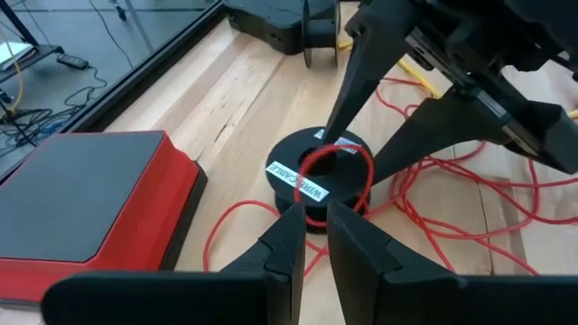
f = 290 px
The gripper's remaining advance to be level with the red box at (86, 203) is 4.5 cm.
The arm's lateral step to align the jaws with the red box at (86, 203) is 12.3 cm left.
